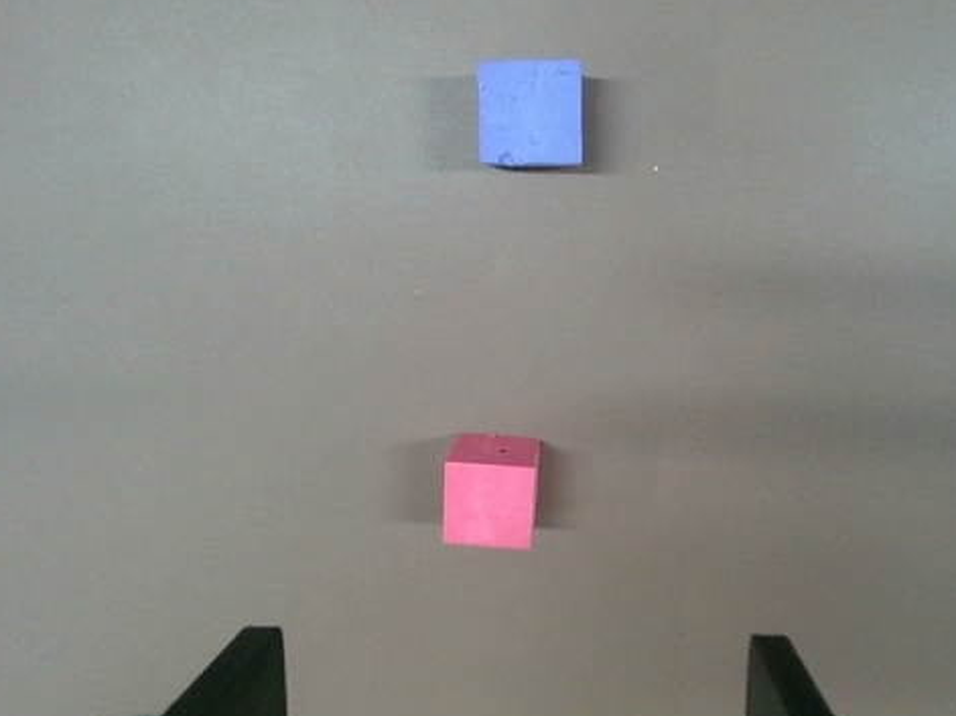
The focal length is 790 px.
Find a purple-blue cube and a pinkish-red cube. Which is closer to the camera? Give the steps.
Purple-blue cube: at (532, 114), depth ≈ 46.4 cm
Pinkish-red cube: at (492, 491), depth ≈ 52.1 cm
Compare the depths: 46.4 < 52.1
Answer: purple-blue cube
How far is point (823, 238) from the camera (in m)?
0.536
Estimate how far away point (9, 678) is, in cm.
62.6
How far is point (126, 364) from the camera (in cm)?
56.3
